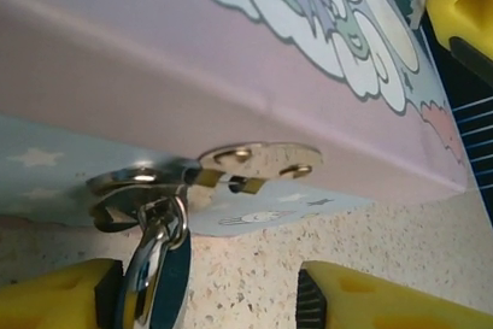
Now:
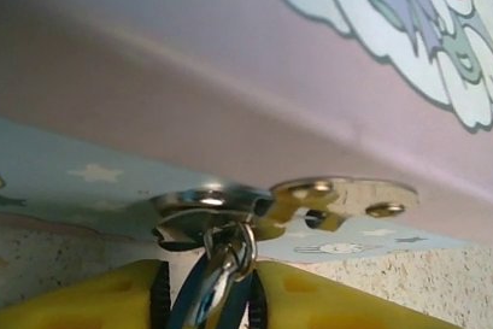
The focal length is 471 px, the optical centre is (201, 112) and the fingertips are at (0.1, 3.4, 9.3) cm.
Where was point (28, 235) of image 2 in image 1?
out of view
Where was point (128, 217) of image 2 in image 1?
[63, 202]
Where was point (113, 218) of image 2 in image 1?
[49, 205]
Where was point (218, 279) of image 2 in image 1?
[152, 249]
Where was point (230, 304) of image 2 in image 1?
[168, 272]
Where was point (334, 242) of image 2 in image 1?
[254, 211]
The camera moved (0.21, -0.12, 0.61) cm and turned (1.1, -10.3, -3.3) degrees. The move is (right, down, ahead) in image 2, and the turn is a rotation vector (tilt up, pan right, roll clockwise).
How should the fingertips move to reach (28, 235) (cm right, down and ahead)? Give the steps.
Same point in image 1: out of view, so can't triangulate
Estimated depth ≈ 9.2 cm
Right of the camera = (x - centre x) × depth / focal length = (28 - 201) × 9.2 / 471 = -3.4 cm
Down from the camera = (y - centre y) × depth / focal length = (235 - 112) × 9.2 / 471 = 2.4 cm
From the fingertips = (right, down, depth) - fingertips = (-3.4, 2.4, 9.2) - (0.1, 3.4, 9.3) = (-3.5, -1.0, -0.1) cm
Between the fingers? maybe
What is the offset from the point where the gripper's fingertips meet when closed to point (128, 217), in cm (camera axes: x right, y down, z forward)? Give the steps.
Same point in image 1: (63, 202)
Lens distortion: small
Corrected for the turn = (63, 202) rotated by (-1.1, 10.3, 3.3) degrees = (146, 203)
Disparity in x = 146 - 128 = 18 px
Pixels from centre = 146 - 201 = -55 px
Depth = (focal length × move right - pixels from centre × move ahead) / disparity = (471 × 0.21 - (-55) × 0.61) / 18 = (98.91 - (-33.55)) / 18 = 132.46 / 18 = 7.4 cm
Right of the camera = (x - centre x) × depth / focal length = (128 - 201) × 7.4 / 471 = -1.1 cm
Down from the camera = (y - centre y) × depth / focal length = (217 - 112) × 7.4 / 471 = 1.6 cm
From the fingertips = (right, down, depth) - fingertips = (-1.1, 1.6, 7.4) - (0.1, 3.4, 9.3) = (-1.2, -1.8, -1.9) cm
Between the fingers? no
